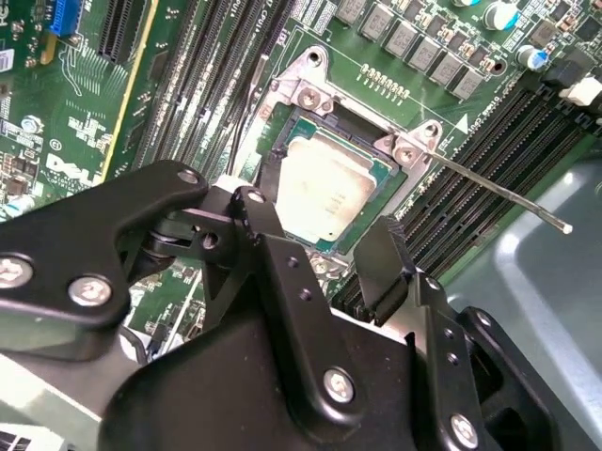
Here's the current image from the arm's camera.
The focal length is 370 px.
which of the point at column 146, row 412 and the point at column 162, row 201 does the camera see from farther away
The point at column 162, row 201
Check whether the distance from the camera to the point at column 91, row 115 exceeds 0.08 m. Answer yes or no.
Yes
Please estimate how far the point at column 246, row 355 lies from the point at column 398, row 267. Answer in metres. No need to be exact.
Approximately 0.07 m
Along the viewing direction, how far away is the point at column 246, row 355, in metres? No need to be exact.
Approximately 0.07 m
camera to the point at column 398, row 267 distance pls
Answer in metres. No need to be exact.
Approximately 0.13 m
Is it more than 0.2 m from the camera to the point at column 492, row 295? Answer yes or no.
No
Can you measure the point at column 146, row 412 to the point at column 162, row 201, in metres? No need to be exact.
Approximately 0.05 m
